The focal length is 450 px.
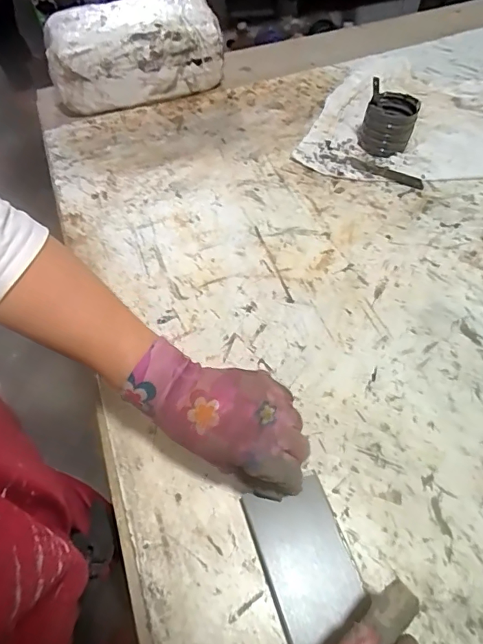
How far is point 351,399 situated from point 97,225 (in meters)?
0.370

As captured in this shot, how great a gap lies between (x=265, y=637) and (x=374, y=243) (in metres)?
0.409

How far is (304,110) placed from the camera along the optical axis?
690 millimetres

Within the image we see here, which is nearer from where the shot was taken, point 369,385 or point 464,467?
point 464,467

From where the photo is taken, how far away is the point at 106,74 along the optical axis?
2.133 feet

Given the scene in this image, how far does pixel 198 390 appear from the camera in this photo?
0.334m

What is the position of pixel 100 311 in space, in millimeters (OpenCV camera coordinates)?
(-108, -8, 341)

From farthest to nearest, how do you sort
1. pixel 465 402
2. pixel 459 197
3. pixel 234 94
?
pixel 234 94, pixel 459 197, pixel 465 402

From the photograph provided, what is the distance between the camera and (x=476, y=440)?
1.323 feet

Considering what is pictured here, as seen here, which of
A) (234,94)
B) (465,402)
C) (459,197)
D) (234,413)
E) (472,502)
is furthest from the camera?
(234,94)

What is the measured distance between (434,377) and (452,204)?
0.822 feet

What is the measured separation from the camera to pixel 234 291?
499 millimetres

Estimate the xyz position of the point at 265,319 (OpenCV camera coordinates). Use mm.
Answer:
(25, -3, 476)

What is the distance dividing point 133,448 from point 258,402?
0.143 m

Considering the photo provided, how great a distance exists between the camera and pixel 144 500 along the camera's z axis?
377 millimetres

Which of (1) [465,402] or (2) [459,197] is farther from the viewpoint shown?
(2) [459,197]

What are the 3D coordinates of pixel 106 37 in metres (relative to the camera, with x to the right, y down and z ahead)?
(-0.187, -0.394, 0.622)

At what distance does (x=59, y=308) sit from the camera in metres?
0.329

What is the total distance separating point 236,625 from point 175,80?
708mm

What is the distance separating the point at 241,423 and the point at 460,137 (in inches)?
20.84

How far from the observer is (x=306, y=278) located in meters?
0.507

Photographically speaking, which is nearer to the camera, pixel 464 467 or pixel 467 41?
pixel 464 467

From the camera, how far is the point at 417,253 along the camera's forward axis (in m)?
0.522
